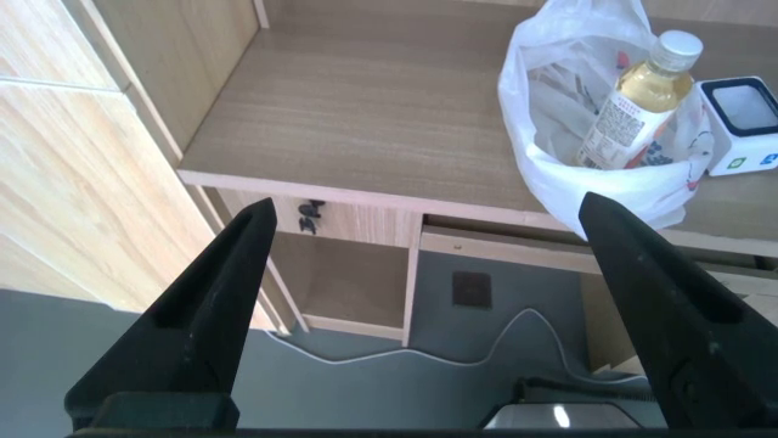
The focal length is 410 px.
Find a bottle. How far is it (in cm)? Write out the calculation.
Position in the image: (652, 90)
Edges: (616, 86), (668, 121)
Span in the image = √((668 − 616)² + (121 − 86)²) = 63 px
Actual span ≈ 6.0 cm
Distance from the camera = focal length × actual span / span in the image = 410 × 6.0 / 63 = 39.0 cm
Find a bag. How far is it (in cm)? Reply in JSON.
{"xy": [587, 37], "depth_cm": 55.1}
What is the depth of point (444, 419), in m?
0.975
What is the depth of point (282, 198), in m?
0.525
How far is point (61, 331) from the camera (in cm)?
110.1
